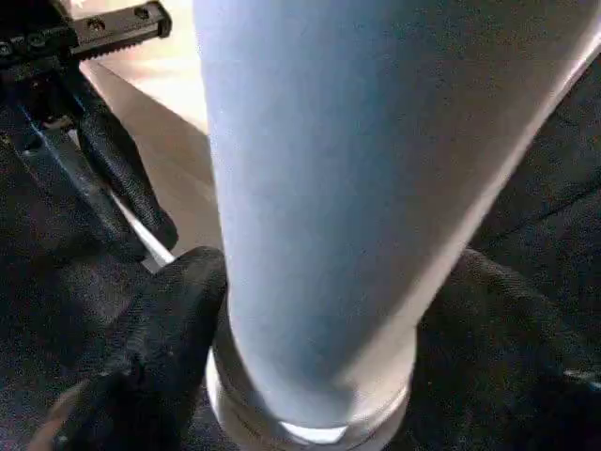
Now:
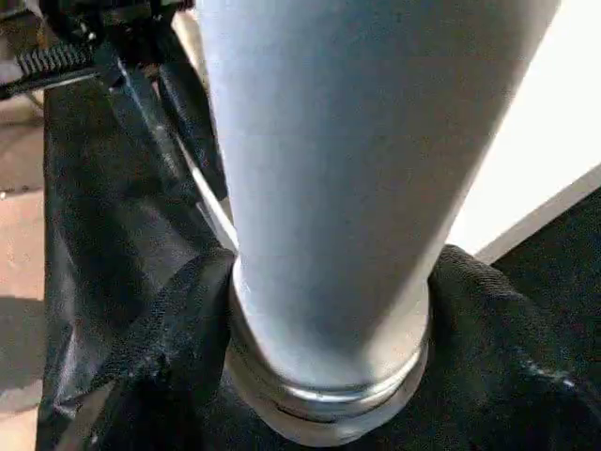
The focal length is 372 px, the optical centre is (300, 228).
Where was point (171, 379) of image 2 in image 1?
on the gripper
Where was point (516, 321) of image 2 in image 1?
on the gripper
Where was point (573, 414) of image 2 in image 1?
on the gripper
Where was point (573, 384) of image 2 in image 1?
on the gripper
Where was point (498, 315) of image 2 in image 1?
on the gripper
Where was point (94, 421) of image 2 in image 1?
on the gripper
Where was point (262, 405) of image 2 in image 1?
on the gripper
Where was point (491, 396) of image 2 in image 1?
on the gripper
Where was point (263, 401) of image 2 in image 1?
on the gripper
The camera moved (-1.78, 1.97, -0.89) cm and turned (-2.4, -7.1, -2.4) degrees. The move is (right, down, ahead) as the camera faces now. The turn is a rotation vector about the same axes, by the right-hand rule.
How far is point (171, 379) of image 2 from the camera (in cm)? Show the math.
In image 1: it moves with the camera, so can't triangulate
Depth ≈ 6.3 cm
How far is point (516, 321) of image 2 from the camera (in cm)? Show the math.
In image 1: it moves with the camera, so can't triangulate
Depth ≈ 6.7 cm
